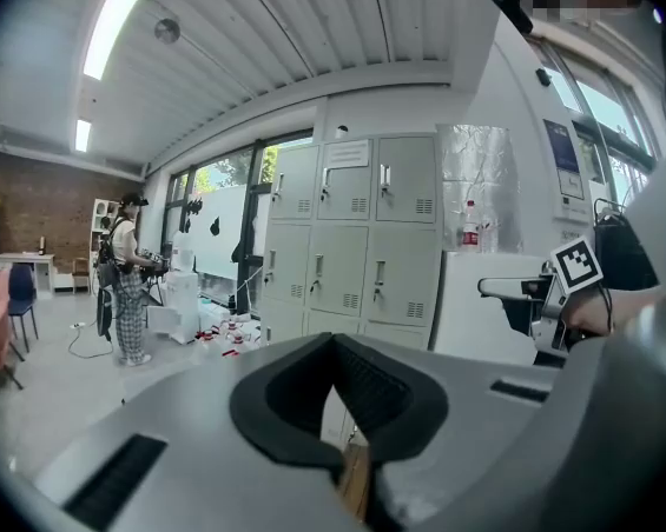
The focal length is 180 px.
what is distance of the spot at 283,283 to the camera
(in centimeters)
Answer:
95.5 cm.
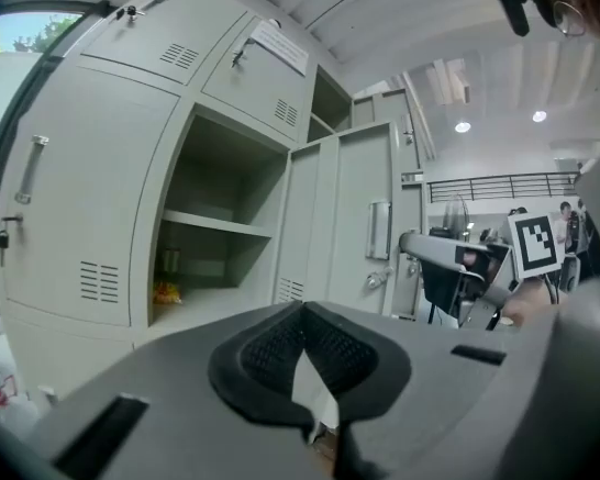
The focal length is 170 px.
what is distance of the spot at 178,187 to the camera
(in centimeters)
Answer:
50.7 cm.
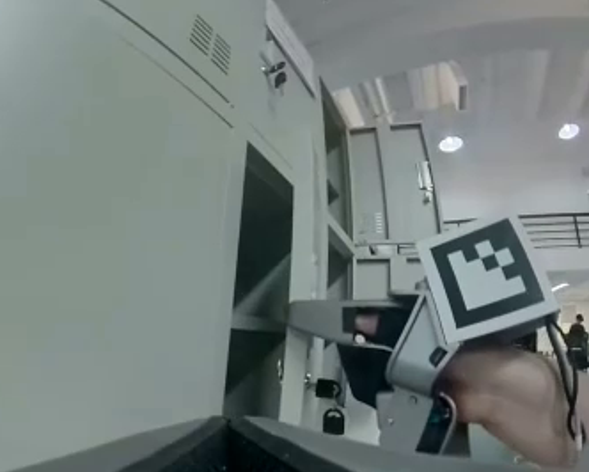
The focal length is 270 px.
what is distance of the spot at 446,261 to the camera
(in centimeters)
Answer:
15.5 cm.
